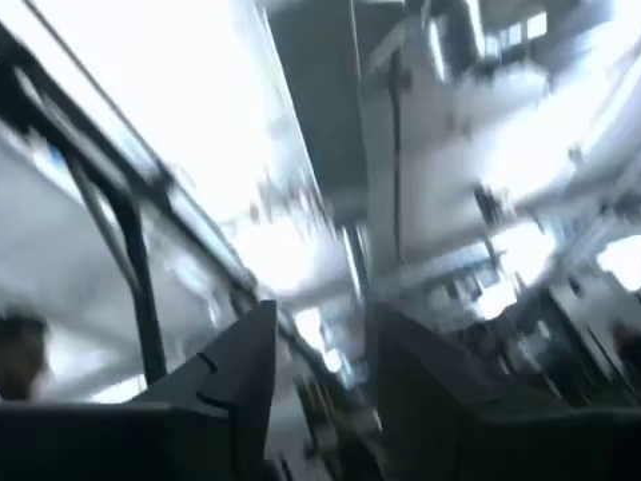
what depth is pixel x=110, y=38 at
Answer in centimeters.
105.8cm
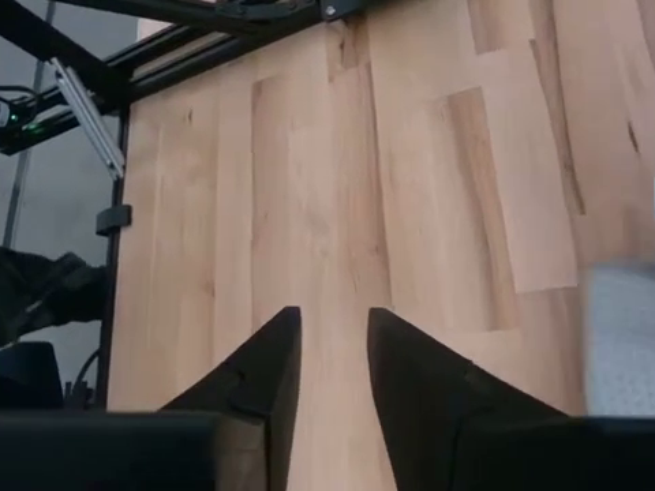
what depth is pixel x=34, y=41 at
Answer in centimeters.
47.8cm
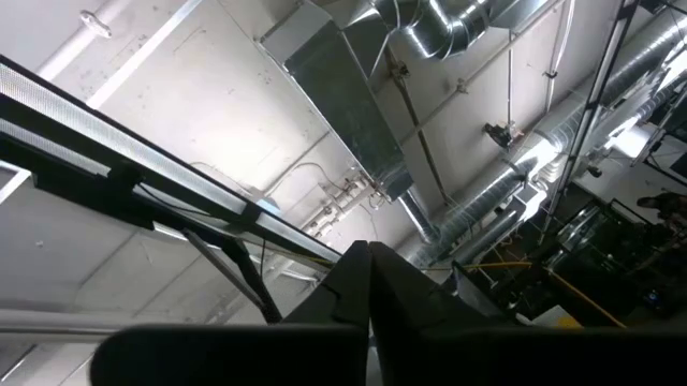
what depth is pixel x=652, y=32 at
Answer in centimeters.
298.0cm
